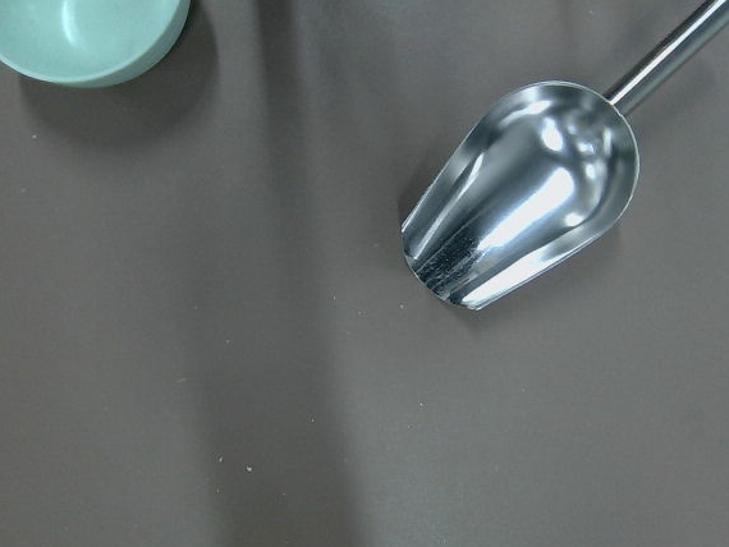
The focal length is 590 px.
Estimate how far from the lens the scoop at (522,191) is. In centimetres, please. Roughly 36 centimetres.
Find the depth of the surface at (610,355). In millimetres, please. Roughly 376 millimetres.
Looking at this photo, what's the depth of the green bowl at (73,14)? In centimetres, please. Roughly 39 centimetres.
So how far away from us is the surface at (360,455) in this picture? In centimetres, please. Roughly 38 centimetres.
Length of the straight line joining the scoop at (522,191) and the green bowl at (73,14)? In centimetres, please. Roughly 31 centimetres.
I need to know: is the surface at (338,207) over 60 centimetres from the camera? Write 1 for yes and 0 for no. 0
